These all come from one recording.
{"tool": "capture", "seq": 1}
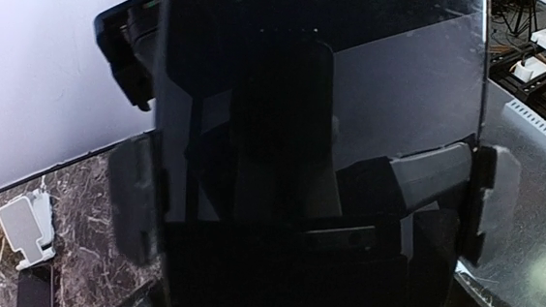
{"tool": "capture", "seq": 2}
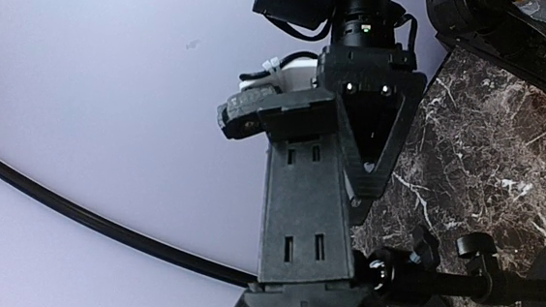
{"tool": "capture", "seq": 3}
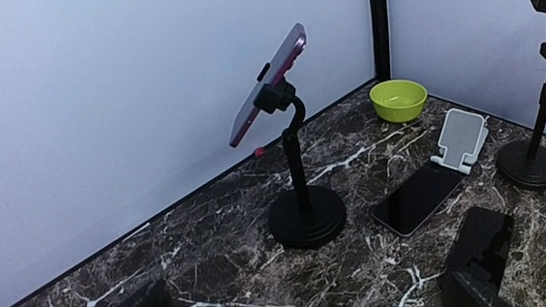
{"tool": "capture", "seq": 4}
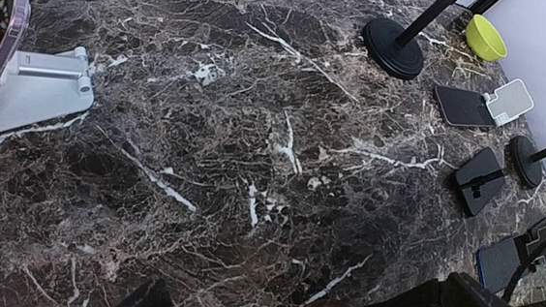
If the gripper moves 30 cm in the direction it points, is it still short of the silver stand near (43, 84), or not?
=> No.
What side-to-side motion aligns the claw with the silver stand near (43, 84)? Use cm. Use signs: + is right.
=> -23.1
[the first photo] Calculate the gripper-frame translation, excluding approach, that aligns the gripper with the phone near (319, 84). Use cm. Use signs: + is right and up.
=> 0.1, 6.7
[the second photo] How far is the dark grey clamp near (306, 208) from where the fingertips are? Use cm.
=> 2.9
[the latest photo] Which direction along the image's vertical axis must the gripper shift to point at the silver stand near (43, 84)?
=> up
